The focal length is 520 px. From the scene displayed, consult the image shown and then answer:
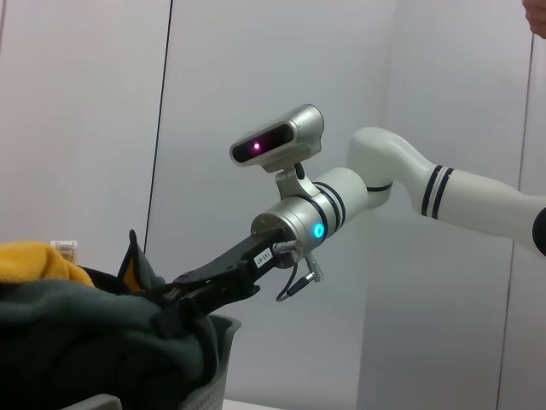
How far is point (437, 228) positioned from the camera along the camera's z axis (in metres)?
1.350

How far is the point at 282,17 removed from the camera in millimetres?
893

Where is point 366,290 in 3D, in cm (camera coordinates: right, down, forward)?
(16.9, 14.1, 88.6)

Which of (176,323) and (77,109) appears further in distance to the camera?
(77,109)

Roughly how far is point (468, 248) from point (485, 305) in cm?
15.0

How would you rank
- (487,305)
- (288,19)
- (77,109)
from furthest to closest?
1. (487,305)
2. (288,19)
3. (77,109)

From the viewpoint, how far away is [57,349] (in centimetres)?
33.9

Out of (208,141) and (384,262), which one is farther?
(384,262)

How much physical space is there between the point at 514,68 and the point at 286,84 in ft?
2.532

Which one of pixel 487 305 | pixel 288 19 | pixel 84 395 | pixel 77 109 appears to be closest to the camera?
pixel 84 395

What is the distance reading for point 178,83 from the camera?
0.931m

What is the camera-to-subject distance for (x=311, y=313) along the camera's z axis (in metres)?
0.890

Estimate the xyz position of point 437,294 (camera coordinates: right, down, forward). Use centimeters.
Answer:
(43.6, 22.2, 134.3)

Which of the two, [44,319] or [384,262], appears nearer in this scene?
[44,319]

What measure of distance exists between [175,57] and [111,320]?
66.9 centimetres

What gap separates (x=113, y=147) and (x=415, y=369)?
0.966 meters

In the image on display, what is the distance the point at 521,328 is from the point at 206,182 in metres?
0.915

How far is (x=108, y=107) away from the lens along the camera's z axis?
77.2 centimetres

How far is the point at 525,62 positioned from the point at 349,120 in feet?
2.412

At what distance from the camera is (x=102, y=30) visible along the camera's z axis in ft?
2.387

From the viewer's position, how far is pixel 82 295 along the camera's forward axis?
1.177 feet

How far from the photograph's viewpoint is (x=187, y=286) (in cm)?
41.3

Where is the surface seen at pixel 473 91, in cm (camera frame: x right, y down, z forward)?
(53.8, -30.2, 136.6)
